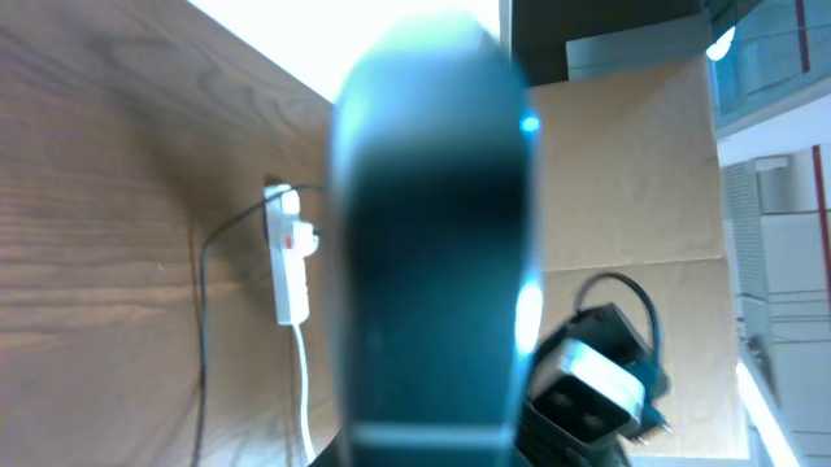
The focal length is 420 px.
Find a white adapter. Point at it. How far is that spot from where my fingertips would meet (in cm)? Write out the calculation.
Where the fingertips would meet: pixel (415, 383), depth ≈ 9.5 cm
White adapter: pixel (292, 239), depth ≈ 58.8 cm
Ahead = object depth - fingertip depth = 58.8 - 9.5 = 49.3 cm
Right of the fingertips ≈ -17.5 cm
Down from the fingertips ≈ -2.7 cm
Straight-line distance = sqrt(ahead^2 + right^2 + down^2) = sqrt(49.3^2 + (-17.5)^2 + (-2.7)^2) = 52.4 cm
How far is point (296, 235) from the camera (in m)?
0.591
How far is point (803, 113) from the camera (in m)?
1.542
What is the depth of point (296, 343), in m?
0.668
